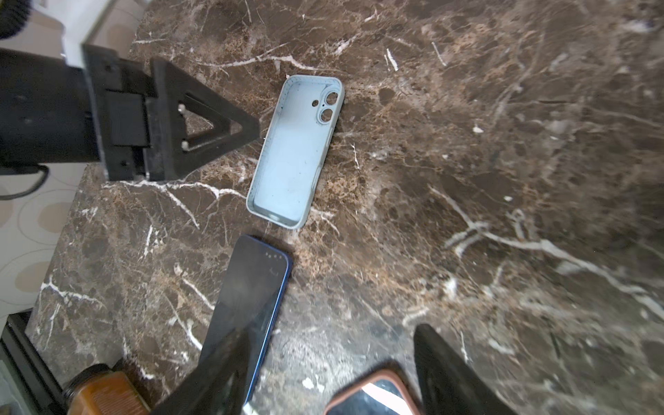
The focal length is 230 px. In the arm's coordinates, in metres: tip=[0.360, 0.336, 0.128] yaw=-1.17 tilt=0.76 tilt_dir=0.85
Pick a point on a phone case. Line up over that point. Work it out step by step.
Phone case: pixel (301, 130)
Spot straight below the gripper: (380, 294)
Error right in the picture: about -0.076 m
Error up in the picture: about 0.156 m
Picture right, in the arm's axes = (cos(yaw), sin(yaw)) = (cos(-1.17), sin(-1.17)) = (0.390, -0.921)
Picture up, in the arm's axes = (-sin(yaw), cos(yaw)) = (0.921, 0.390)
Move = error right * picture right + error up * picture up = -0.076 * (0.390, -0.921) + 0.156 * (0.921, 0.390) = (0.114, 0.131) m
Target = tip + move = (0.360, 0.336) + (0.114, 0.131) = (0.474, 0.467) m
Length of the move = sqrt(0.114^2 + 0.131^2) = 0.174 m
Already lined up (within 0.02 m)? 0.174 >= 0.02, so no
